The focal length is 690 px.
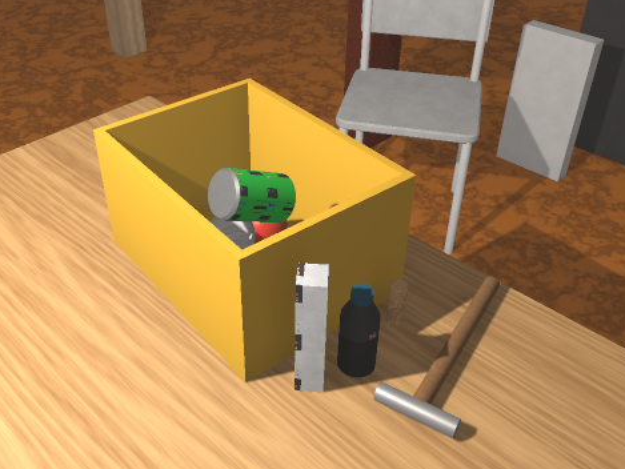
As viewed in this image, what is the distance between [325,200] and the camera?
115.1 cm

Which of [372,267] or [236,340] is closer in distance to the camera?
[236,340]

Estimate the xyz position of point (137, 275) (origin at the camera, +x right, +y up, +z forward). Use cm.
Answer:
(-28.7, -6.7, 112.4)

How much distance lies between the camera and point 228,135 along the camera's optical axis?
1.230m

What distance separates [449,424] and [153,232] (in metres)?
0.490

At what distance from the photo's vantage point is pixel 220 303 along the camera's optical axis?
3.009 ft

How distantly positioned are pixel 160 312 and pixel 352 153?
380 mm

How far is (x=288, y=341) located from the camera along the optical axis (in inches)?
38.32

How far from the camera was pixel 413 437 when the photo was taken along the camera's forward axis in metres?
0.895

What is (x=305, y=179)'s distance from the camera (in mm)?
1173

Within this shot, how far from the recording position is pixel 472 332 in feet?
3.361

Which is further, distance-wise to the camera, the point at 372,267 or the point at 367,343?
the point at 372,267

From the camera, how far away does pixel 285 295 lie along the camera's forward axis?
915 mm

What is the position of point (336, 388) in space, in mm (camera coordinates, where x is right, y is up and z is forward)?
(32, -209, 953)

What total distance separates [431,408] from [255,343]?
9.46 inches

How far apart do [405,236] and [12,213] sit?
72.4cm
